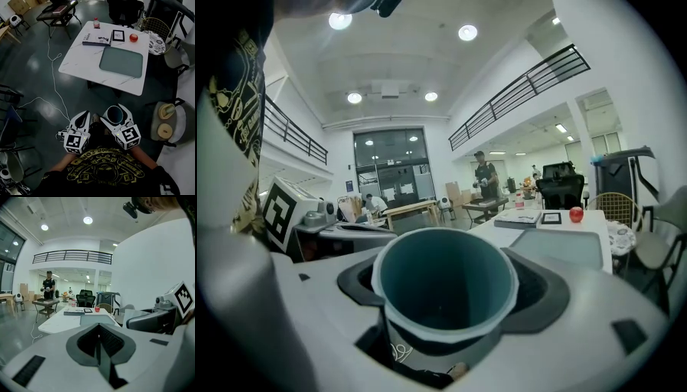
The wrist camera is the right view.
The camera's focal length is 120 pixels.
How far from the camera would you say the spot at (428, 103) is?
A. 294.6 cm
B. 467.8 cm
B. 467.8 cm

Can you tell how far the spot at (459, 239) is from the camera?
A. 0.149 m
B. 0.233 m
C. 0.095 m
C. 0.095 m

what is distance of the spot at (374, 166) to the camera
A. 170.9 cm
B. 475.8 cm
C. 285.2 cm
B. 475.8 cm

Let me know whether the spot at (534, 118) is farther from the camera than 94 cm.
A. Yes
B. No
A. Yes

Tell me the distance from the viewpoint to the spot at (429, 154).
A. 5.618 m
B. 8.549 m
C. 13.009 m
A. 5.618 m

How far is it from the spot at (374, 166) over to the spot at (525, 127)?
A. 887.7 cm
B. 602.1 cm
B. 602.1 cm

